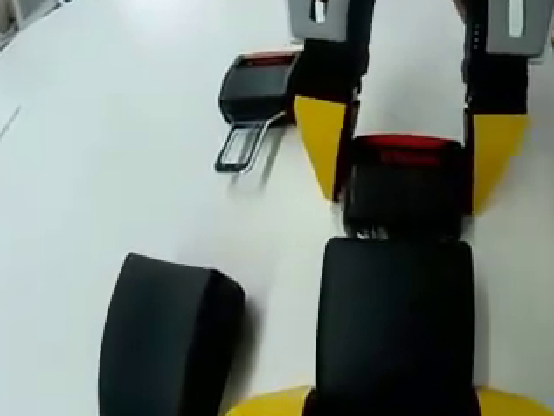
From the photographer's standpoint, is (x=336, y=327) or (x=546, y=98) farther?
(x=546, y=98)

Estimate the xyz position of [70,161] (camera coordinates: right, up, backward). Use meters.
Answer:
(-0.168, 0.035, -0.262)

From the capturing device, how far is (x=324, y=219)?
17.1cm

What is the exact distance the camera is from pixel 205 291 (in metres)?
0.138

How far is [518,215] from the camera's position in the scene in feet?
0.466

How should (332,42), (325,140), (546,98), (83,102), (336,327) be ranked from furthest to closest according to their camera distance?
(83,102)
(546,98)
(325,140)
(332,42)
(336,327)

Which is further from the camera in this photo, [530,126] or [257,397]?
[530,126]

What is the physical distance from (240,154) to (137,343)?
4.41 inches

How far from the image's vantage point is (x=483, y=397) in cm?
8.1

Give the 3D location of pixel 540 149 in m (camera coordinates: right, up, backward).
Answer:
(0.136, 0.032, -0.156)

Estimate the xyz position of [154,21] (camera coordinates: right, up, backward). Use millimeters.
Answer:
(-151, 202, -367)

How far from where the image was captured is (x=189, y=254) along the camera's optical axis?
0.182 metres

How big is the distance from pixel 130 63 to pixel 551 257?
0.365 m

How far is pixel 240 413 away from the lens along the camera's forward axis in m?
0.090

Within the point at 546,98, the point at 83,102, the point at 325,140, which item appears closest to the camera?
the point at 325,140

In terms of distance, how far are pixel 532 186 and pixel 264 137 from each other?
14.5cm

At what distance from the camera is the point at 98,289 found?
189mm

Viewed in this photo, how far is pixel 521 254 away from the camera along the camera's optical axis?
5.23 inches

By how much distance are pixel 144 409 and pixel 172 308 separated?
4.3 centimetres

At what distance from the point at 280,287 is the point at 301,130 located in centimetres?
6.8

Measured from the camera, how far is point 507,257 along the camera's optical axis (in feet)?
0.441

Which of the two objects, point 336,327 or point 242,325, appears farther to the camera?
point 242,325

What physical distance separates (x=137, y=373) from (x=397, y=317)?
0.102 m
